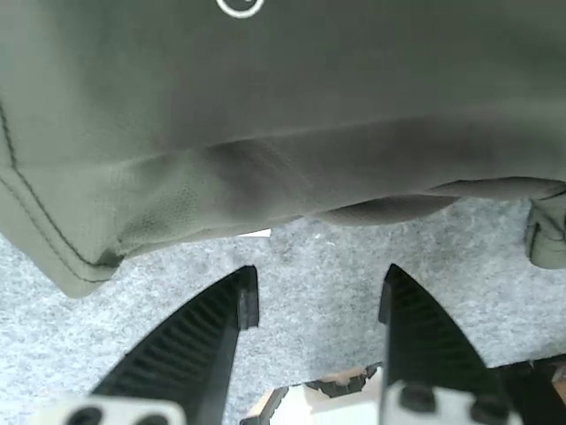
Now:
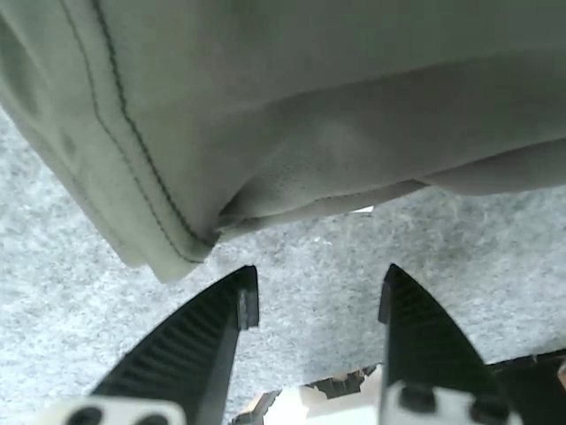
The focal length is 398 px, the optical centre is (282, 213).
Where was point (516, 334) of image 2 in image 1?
[512, 337]
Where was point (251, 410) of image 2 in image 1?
[259, 412]
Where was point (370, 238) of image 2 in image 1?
[370, 240]
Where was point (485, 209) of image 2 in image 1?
[471, 213]
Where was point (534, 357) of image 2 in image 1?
[531, 362]
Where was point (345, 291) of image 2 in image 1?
[347, 290]
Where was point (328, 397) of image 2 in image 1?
[331, 396]
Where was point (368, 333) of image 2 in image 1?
[369, 331]
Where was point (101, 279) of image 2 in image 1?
[130, 273]
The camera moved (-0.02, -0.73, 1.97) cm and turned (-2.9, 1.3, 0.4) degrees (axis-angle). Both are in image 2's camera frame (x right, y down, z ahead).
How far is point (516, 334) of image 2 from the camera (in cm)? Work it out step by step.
Same point in image 1: (512, 337)
Lens distortion: small
Without the rotation = (512, 337) rotated by (2.9, -1.3, -0.4) degrees = (498, 312)
Parallax in y = 312 − 334 = -22 px
Pixels from centre = 312 − 213 = 99 px
Depth = (focal length × move down − pixels from centre × move ahead) ÷ parallax = (398 × (-0.73) − 99 × 1.97) ÷ (-22) = (-290.54 − 195.03) ÷ (-22) = -485.57 ÷ (-22) = 22.1 cm
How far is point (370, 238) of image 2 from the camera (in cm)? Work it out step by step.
Same point in image 1: (370, 240)
Lens distortion: small
Without the rotation = (370, 240) rotated by (2.9, -1.3, -0.4) degrees = (361, 219)
Parallax in y = 219 − 238 = -19 px
Pixels from centre = 219 − 213 = 6 px
Depth = (focal length × move down − pixels from centre × move ahead) ÷ parallax = (398 × (-0.73) − 6 × 1.97) ÷ (-19) = (-290.54 − 11.82) ÷ (-19) = -302.36 ÷ (-19) = 15.9 cm
